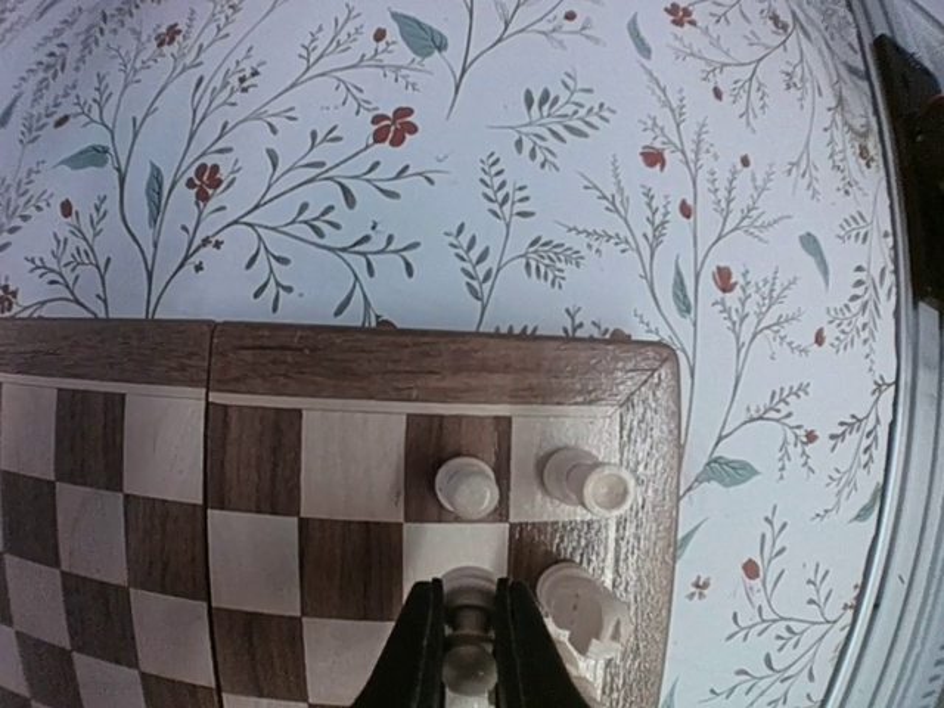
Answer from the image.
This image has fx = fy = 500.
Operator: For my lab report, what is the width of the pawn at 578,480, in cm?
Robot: About 1.1 centimetres, judging by the image.
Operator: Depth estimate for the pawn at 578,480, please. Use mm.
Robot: Roughly 117 millimetres from the viewpoint.
